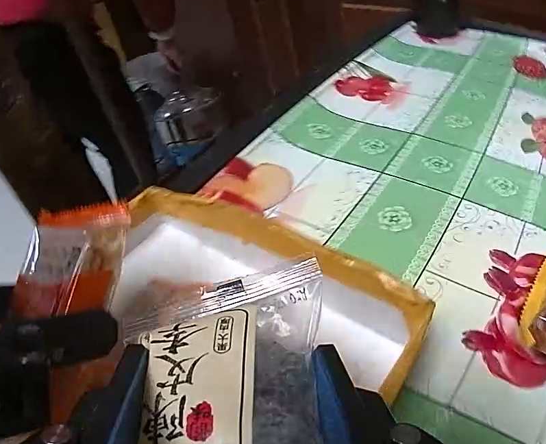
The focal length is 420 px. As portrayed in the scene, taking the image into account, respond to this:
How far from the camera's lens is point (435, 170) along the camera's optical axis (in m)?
0.281

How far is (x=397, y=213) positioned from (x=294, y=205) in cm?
6.8

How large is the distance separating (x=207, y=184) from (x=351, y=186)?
0.100 meters

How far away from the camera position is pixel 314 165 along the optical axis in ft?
1.005

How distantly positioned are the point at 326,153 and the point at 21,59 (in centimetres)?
54.6

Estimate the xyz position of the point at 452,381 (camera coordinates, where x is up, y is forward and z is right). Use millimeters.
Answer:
(-72, 172, 84)

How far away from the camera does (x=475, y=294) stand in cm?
20.4

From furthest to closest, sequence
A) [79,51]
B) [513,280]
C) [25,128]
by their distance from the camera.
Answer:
1. [79,51]
2. [25,128]
3. [513,280]

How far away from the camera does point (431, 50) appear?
43.7 cm

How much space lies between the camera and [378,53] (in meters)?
0.432

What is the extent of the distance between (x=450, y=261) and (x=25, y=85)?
1.947 feet

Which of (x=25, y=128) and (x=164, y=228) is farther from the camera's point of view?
(x=25, y=128)

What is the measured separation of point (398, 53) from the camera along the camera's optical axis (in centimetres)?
43.9

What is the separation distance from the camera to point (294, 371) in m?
0.106

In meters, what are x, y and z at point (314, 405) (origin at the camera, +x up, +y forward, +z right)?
(-0.047, 0.102, 0.011)

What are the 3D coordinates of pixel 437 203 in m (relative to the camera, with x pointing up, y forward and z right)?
(0.012, 0.258, 0.106)

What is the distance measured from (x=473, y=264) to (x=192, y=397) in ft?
0.594

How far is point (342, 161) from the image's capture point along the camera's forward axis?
12.02 inches

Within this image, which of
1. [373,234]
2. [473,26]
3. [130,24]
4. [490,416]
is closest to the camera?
[490,416]

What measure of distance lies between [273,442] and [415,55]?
44.5 cm

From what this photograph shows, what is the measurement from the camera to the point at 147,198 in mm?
252

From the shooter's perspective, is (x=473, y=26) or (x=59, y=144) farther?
(x=59, y=144)

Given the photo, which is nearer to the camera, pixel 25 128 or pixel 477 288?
pixel 477 288
